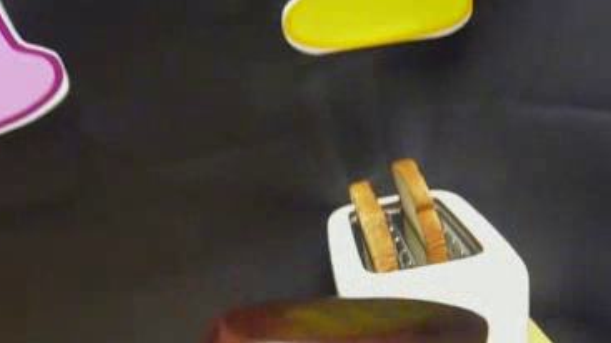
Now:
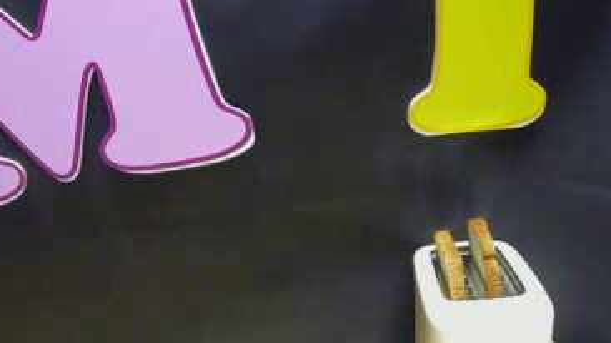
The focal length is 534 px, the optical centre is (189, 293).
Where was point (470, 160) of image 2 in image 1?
[384, 87]
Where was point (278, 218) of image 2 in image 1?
[129, 191]
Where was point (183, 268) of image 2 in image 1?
[27, 271]
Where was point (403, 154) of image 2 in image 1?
[290, 85]
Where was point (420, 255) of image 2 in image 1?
[336, 218]
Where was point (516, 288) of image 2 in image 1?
[469, 248]
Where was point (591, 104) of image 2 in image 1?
[528, 6]
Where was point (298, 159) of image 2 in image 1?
[146, 108]
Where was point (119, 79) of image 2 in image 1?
out of view
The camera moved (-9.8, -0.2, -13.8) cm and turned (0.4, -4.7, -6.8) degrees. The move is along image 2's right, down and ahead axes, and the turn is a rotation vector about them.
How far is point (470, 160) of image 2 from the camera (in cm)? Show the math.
Match in image 1: (384, 87)
Lens distortion: too large to triangulate
Estimated depth ≈ 49.2 cm
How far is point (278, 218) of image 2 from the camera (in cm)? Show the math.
Match in image 1: (129, 191)
Lens distortion: too large to triangulate
Estimated depth ≈ 56.2 cm
